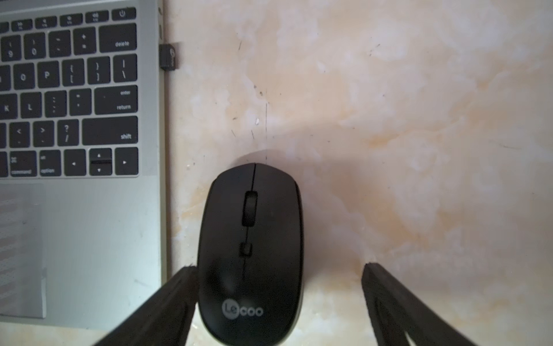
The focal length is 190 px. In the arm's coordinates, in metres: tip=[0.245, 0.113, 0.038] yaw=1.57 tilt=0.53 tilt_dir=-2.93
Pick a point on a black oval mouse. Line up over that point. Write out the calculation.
Black oval mouse: at (251, 246)
Where the gripper would land: (279, 280)
Gap right in the picture ≈ -0.014 m
Gap up in the picture ≈ 0.015 m
Picture right, in the arm's axes = (cos(yaw), sin(yaw)) = (cos(1.57), sin(1.57)) = (0.001, 1.000)
Picture up, in the arm's axes = (-sin(yaw), cos(yaw)) = (-1.000, 0.001)
Move = gap right × picture right + gap up × picture up = -0.014 × (0.001, 1.000) + 0.015 × (-1.000, 0.001) = (-0.015, -0.014) m
Goal = tip + move = (0.245, 0.113) + (-0.015, -0.014) = (0.230, 0.099) m
Length of the move = √((-0.015)² + (-0.014)²) = 0.021 m
Lined up before the move (within 0.02 m)? 0.021 ≥ 0.02, so no
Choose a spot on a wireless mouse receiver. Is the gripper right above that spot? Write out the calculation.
Wireless mouse receiver: at (168, 57)
Where the gripper would land: (279, 280)
Gap right in the picture ≈ -0.078 m
Gap up in the picture ≈ 0.122 m
Picture right, in the arm's axes = (cos(yaw), sin(yaw)) = (cos(1.57), sin(1.57)) = (0.001, 1.000)
Picture up, in the arm's axes = (-sin(yaw), cos(yaw)) = (-1.000, 0.001)
Move = gap right × picture right + gap up × picture up = -0.078 × (0.001, 1.000) + 0.122 × (-1.000, 0.001) = (-0.122, -0.078) m
Goal = tip + move = (0.245, 0.113) + (-0.122, -0.078) = (0.123, 0.035) m
Length of the move = √((-0.122)² + (-0.078)²) = 0.145 m
Lined up (within 0.02 m)? 0.145 ≥ 0.02, so no
